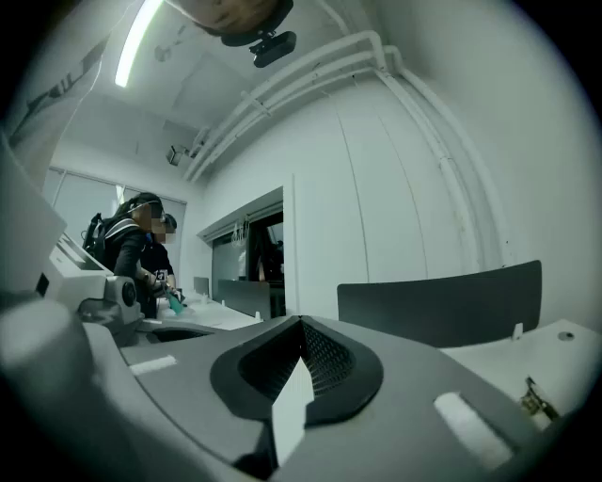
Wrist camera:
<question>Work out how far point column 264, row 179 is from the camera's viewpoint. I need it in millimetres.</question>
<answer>1296 millimetres or so.</answer>
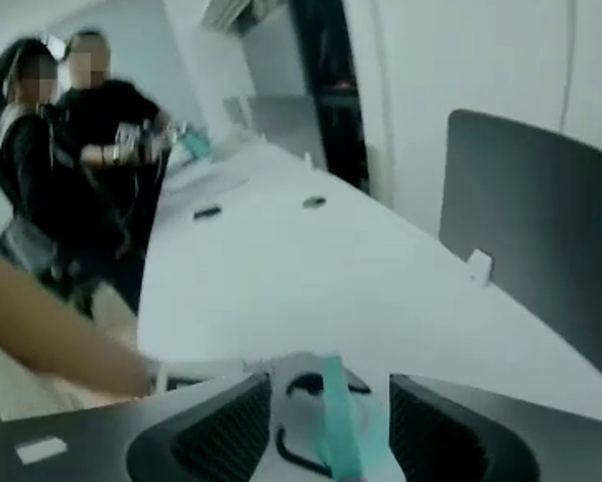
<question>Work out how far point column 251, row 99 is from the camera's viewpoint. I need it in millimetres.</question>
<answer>1130 millimetres or so.</answer>
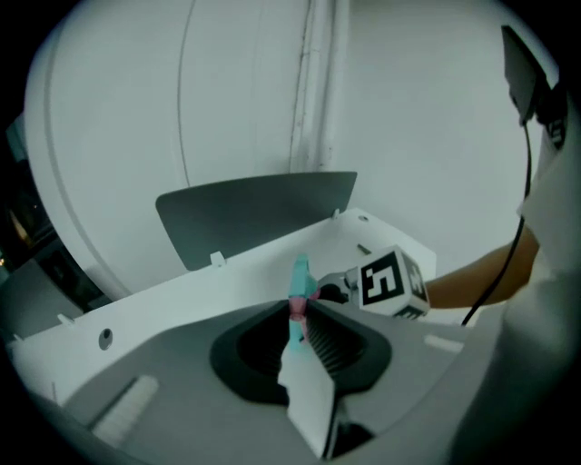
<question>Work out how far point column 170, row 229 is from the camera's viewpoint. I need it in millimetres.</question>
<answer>250 millimetres or so.</answer>
